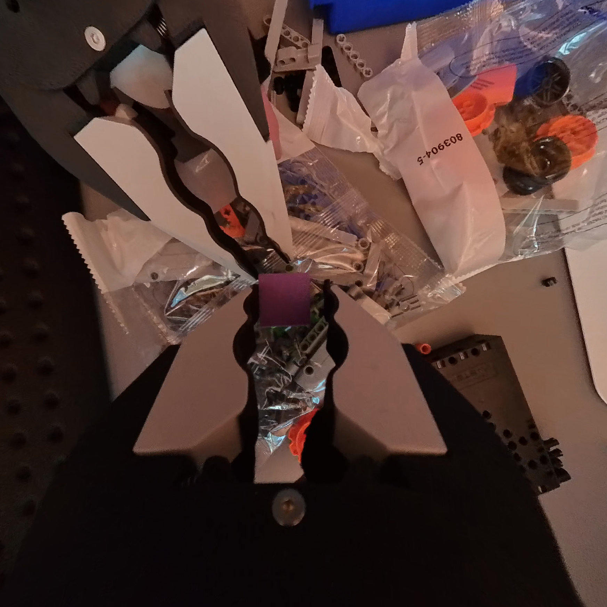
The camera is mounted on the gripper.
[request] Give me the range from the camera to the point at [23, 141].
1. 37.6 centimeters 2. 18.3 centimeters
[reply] 2.
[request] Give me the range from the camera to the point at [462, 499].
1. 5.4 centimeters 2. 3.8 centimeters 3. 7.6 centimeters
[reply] 1.
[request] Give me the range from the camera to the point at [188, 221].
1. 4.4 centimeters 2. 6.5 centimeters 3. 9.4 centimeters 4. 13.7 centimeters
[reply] 4.
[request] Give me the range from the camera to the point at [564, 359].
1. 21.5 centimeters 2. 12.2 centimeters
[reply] 1.
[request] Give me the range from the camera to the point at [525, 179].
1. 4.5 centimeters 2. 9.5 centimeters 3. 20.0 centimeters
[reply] 3.
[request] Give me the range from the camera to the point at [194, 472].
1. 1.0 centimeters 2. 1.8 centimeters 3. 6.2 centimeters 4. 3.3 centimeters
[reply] 3.
